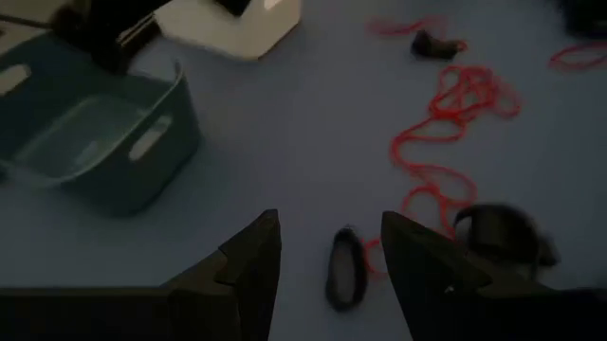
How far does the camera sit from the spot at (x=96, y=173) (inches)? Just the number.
8.1
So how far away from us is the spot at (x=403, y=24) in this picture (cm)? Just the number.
40.2
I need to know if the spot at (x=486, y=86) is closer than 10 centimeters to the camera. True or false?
False
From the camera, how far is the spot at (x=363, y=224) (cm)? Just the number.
24.4
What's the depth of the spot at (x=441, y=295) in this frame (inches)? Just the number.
2.7
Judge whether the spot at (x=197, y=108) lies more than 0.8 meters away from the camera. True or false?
False
